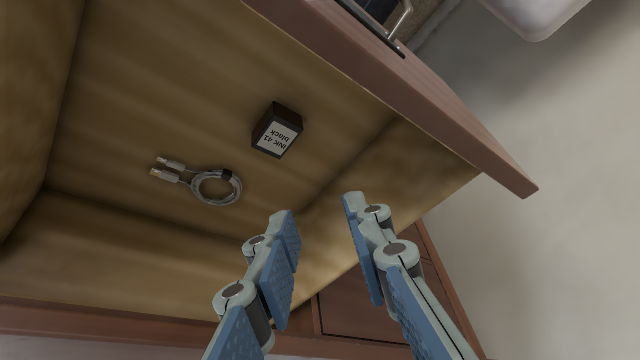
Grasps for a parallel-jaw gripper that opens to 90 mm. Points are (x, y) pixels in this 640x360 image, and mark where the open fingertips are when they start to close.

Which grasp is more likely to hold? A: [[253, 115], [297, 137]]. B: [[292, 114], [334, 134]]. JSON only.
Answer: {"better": "A", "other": "finger_hits_object"}

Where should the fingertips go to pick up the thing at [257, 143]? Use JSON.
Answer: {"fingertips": [[245, 111], [301, 142]]}

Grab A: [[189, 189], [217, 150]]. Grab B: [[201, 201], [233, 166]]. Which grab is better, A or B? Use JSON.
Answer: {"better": "B", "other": "slips"}

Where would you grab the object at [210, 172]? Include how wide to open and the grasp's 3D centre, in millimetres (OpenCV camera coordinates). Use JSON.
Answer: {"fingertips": [[223, 183], [245, 196]], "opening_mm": 43, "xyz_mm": [-129, 16, 460]}

